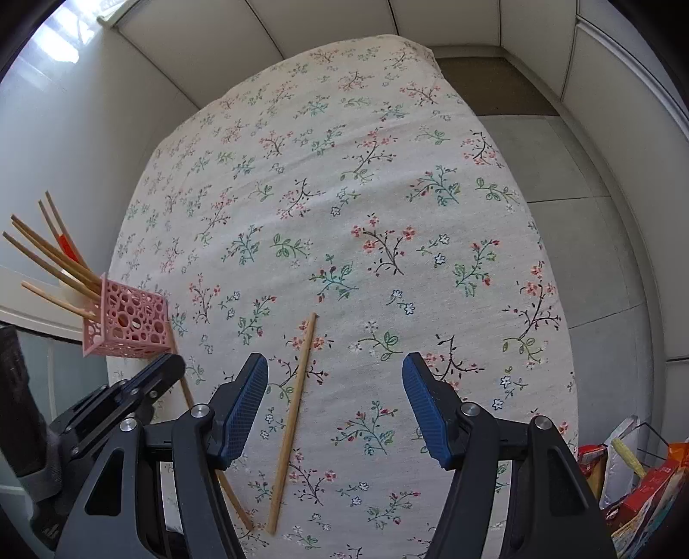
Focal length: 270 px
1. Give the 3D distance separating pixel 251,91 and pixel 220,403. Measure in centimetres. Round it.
Roughly 50 centimetres in a straight line.
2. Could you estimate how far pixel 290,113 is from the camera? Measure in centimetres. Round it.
That's 31 centimetres.
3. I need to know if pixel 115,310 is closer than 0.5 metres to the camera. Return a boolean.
true
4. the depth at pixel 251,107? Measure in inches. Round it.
Roughly 14 inches.
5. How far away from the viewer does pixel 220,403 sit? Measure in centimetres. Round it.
8 centimetres, roughly.
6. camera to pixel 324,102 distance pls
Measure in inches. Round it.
Pixel 324,102 sits about 12 inches away.
